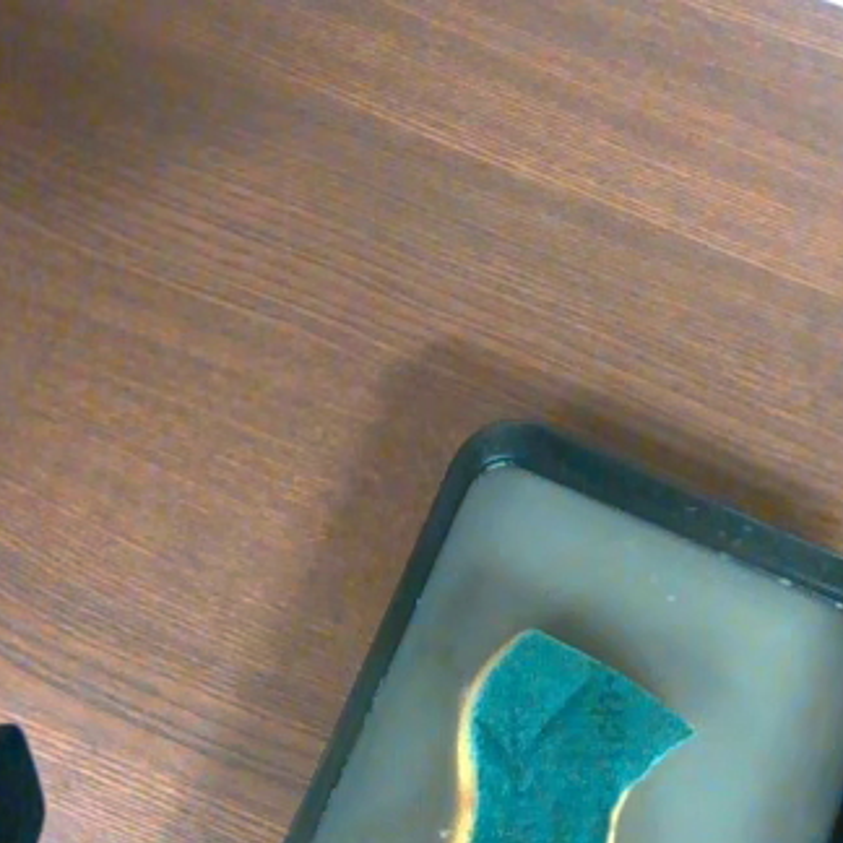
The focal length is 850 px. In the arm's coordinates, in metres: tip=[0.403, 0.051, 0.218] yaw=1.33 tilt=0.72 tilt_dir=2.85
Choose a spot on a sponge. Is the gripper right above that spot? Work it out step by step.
Sponge: at (552, 779)
Going straight down, the gripper lands at: (427, 718)
Offset right in the image ≈ 0.043 m
Offset up in the image ≈ -0.018 m
Image right, in the arm's axes = (cos(yaw), sin(yaw)) = (cos(1.33), sin(1.33)) = (0.238, 0.971)
Image up, in the arm's axes = (-sin(yaw), cos(yaw)) = (-0.971, 0.238)
Move = offset right · image right + offset up · image up = 0.043 · (0.238, 0.971) + (-0.018) · (-0.971, 0.238) = (0.028, 0.037) m
New position = tip + move = (0.403, 0.051) + (0.028, 0.037) = (0.431, 0.088) m
Distance to move = √(0.028² + 0.037²) = 0.046 m
Lined up (within 0.02 m)? 0.046 ≥ 0.02, so no
